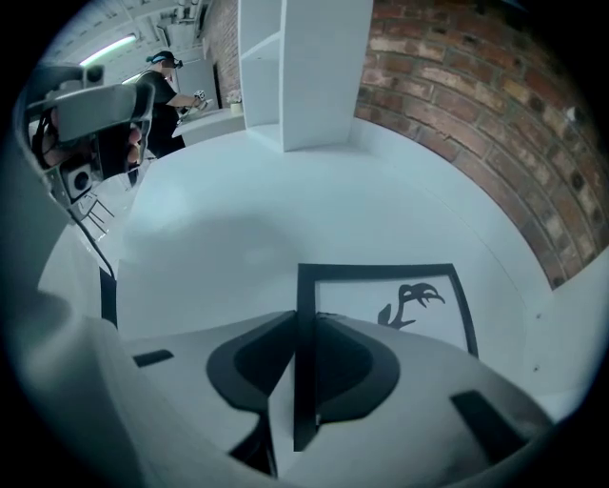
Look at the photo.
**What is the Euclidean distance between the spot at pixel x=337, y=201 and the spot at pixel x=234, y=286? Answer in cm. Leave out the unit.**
17.3

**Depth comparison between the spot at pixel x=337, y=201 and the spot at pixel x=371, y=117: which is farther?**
spot at pixel x=371, y=117

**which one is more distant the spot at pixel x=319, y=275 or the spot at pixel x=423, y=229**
spot at pixel x=423, y=229

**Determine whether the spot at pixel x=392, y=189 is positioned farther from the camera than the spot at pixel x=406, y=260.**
Yes

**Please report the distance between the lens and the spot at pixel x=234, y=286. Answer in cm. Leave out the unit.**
12.6

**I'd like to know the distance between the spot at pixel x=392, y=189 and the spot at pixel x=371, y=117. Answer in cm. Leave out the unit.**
31.8

